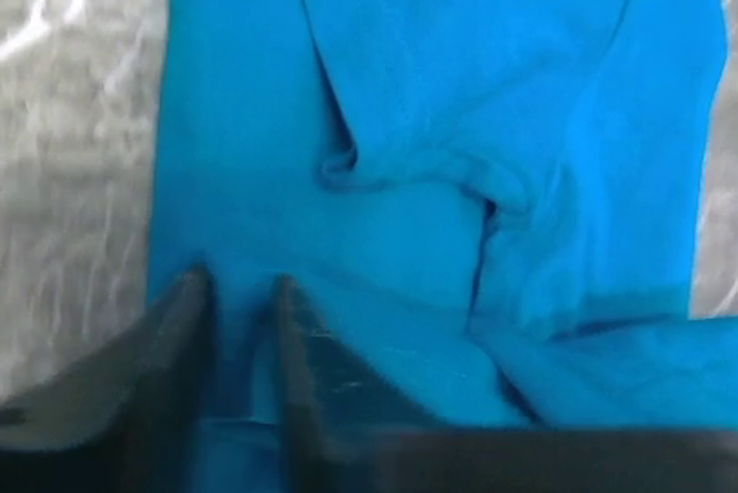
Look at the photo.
How far is the shirt @ (x=451, y=35) from the end of the gripper fingers? Give it in centimetres. 9.2
